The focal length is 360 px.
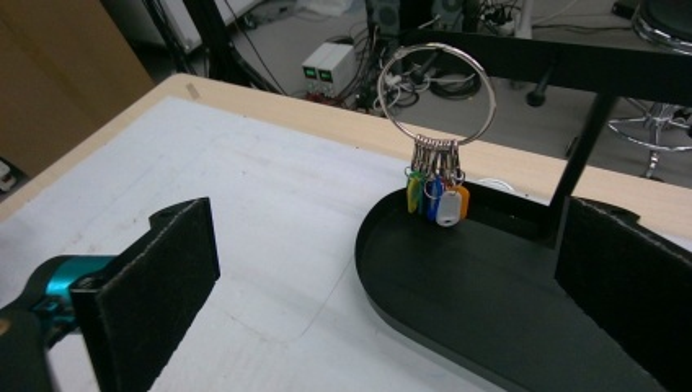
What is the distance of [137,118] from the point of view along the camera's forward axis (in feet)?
2.05

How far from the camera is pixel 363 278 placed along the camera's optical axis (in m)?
0.33

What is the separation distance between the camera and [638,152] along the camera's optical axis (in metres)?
1.14

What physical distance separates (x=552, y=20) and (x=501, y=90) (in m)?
0.62

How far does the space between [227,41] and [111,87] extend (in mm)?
783

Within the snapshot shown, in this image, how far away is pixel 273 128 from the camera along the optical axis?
0.51m

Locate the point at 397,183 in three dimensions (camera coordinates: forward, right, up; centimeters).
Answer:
(39.6, 5.8, 1.3)

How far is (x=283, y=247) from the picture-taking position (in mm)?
372

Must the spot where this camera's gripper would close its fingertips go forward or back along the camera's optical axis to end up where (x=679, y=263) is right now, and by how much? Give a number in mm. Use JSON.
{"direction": "back", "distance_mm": 50}

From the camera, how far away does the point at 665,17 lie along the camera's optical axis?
32.04 inches

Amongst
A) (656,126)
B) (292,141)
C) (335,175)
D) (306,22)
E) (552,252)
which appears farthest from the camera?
(306,22)

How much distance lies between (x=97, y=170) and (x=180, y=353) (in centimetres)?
34.5

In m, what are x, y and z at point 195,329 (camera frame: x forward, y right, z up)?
(0.331, -0.141, -0.125)

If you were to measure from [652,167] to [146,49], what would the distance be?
254.1cm

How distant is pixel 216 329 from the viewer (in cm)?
32.8

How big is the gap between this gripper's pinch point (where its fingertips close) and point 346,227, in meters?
0.26

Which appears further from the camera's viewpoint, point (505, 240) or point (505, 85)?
point (505, 85)

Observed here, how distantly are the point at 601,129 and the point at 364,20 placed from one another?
2081 mm

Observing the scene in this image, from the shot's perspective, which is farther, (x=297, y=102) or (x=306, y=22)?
(x=306, y=22)

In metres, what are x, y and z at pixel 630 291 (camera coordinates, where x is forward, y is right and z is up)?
(0.072, 0.059, -0.020)

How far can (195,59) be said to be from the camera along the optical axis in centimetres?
207.5

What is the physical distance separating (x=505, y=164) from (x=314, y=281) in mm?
251

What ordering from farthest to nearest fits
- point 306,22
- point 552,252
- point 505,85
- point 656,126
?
1. point 306,22
2. point 505,85
3. point 656,126
4. point 552,252

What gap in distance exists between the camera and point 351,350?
0.974 ft

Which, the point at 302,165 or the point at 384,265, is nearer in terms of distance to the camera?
the point at 384,265

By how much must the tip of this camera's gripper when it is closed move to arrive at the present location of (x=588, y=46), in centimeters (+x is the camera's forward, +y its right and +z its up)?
(7.2, 11.9, 8.5)

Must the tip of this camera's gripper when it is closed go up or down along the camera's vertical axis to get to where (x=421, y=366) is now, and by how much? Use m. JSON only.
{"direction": "down", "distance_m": 0.129}
